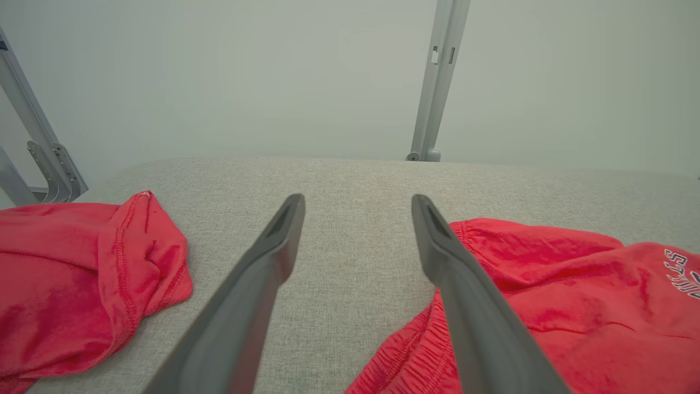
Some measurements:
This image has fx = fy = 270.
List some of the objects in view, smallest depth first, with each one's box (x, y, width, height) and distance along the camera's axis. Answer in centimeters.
red sweatshirt: [346, 219, 354, 175]; 16.0 cm
metal post: [407, 0, 63, 161]; 57.6 cm

